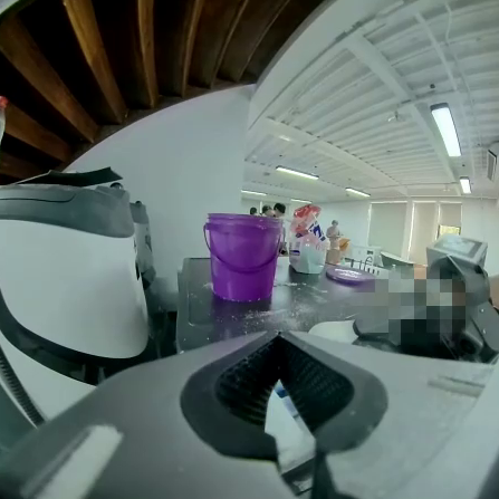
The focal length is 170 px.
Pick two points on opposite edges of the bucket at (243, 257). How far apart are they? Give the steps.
Actual size ≈ 12.7 cm
Edges: (210, 256), (276, 260)
Size in pixels = √((276 - 210)² + (260 - 256)²) = 66 px
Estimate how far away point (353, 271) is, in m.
0.563
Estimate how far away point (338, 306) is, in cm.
31.6
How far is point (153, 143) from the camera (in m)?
1.080
